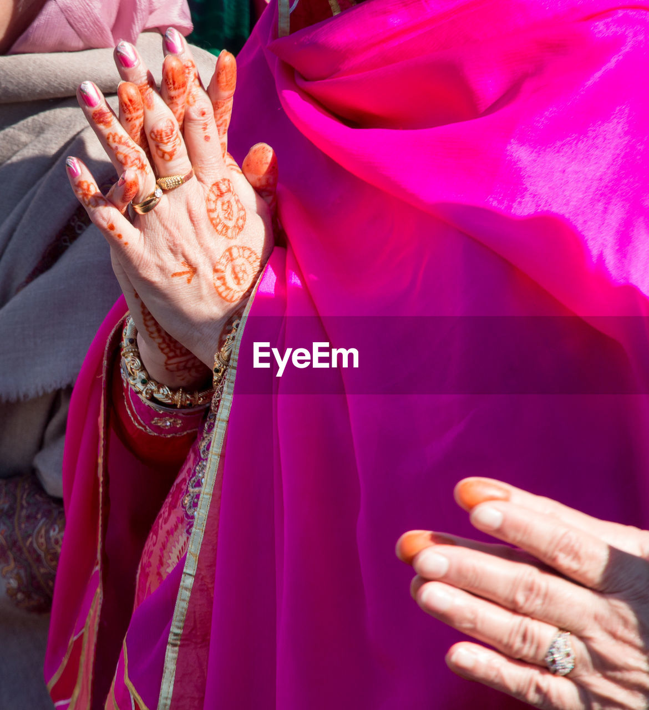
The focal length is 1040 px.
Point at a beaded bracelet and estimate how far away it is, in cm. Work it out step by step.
Location: (150, 384)
Edges: (121, 349), (194, 407)
Apparent span = sqrt((194 - 121)^2 + (407 - 349)^2) = 93 px
Physical span ≈ 5.6 cm
Distance = focal length * physical span / apparent span = 1040 * 5.6 / 93 = 62.6 cm
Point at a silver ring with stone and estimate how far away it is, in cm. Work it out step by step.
Location: (560, 654)
Edges: (558, 674), (562, 630)
Apparent span = sqrt((562 - 558)^2 + (674 - 630)^2) = 44 px
Physical span ≈ 1.8 cm
Distance = focal length * physical span / apparent span = 1040 * 1.8 / 44 = 42.5 cm
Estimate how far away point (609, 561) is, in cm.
41.4
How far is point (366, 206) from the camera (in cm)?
59.3
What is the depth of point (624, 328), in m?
0.495
